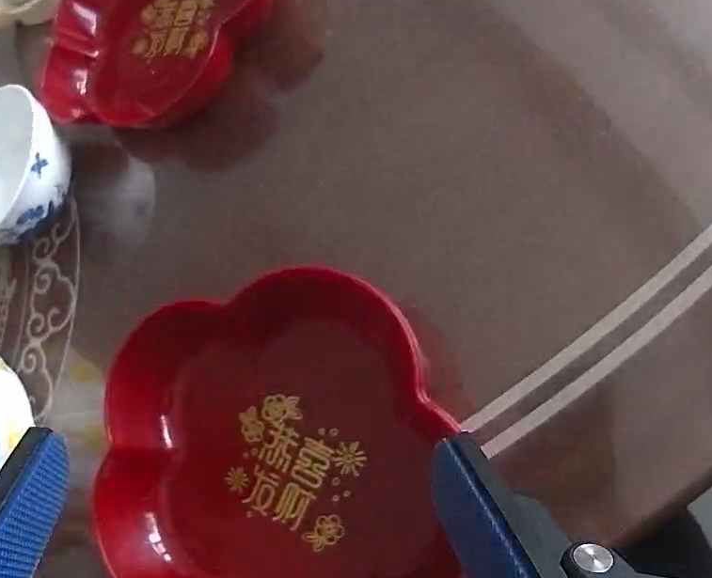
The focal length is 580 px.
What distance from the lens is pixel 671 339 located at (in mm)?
217

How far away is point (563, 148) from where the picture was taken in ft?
0.807

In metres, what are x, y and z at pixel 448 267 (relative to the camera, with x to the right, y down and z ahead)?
(0.041, -0.009, 0.257)

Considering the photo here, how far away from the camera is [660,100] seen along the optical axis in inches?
9.15

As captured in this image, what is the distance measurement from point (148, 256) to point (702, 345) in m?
0.290

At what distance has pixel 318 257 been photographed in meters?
0.280

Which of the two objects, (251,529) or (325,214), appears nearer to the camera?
(251,529)

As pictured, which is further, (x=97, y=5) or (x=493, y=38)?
(x=97, y=5)

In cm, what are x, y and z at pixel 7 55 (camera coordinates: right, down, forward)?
(-30.6, -21.5, 42.4)

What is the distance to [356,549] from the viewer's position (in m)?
0.232

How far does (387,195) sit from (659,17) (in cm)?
16.9

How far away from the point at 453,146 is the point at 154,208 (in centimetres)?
17.5

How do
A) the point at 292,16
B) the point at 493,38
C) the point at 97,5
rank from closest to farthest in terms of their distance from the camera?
the point at 493,38
the point at 292,16
the point at 97,5

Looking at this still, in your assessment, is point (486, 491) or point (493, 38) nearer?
point (486, 491)

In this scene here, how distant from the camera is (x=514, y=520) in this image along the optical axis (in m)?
0.091

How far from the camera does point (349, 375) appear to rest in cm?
24.6

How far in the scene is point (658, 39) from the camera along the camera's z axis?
235 millimetres

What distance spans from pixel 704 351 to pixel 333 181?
0.192 m

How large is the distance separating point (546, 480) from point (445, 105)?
17.6 centimetres

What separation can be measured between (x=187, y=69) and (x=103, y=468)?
23.5 cm

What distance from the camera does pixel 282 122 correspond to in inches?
11.89

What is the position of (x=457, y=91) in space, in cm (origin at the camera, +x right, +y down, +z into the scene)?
(5.2, -9.4, 26.9)

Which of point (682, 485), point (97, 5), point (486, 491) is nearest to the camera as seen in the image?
point (486, 491)
